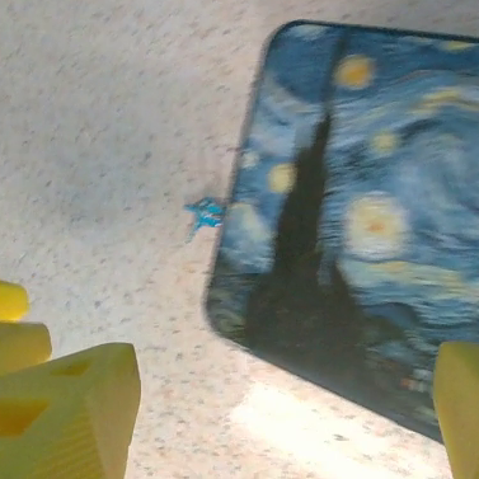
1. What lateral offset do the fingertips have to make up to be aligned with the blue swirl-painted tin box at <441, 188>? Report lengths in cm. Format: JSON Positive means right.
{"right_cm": 5.2}
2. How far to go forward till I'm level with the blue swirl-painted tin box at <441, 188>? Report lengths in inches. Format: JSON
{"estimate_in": 3.0}
